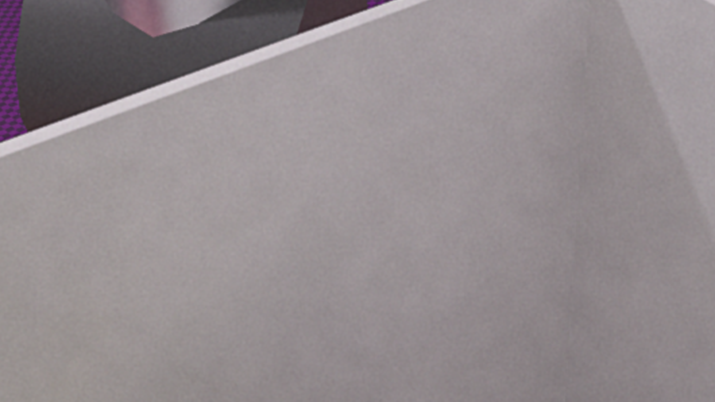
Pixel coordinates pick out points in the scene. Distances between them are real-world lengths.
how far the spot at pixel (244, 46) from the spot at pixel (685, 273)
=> About 17.3 cm.
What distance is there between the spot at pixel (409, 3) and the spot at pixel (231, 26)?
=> It's about 14.2 cm.
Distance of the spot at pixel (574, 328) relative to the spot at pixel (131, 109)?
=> ~19.4 cm
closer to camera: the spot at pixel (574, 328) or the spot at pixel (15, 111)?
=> The spot at pixel (574, 328) is nearer.
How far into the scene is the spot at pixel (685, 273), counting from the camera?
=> The depth is 37.4 cm.
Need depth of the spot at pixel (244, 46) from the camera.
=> That's 46.0 cm.
